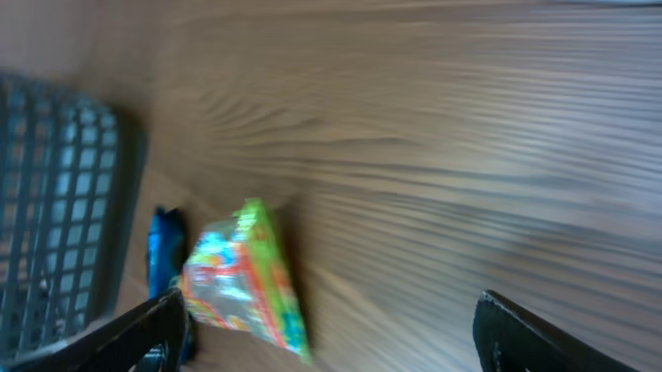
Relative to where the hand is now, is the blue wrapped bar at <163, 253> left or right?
left
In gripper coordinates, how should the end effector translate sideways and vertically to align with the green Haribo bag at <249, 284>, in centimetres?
left by 6.4 centimetres and down by 11.3 centimetres
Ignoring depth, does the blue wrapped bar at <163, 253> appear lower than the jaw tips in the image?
no
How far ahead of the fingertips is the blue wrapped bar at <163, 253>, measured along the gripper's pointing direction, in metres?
0.235 metres
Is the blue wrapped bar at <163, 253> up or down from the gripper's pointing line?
down
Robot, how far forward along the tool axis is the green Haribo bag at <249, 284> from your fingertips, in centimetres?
13.8 centimetres
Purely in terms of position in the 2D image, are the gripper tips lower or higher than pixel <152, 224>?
lower
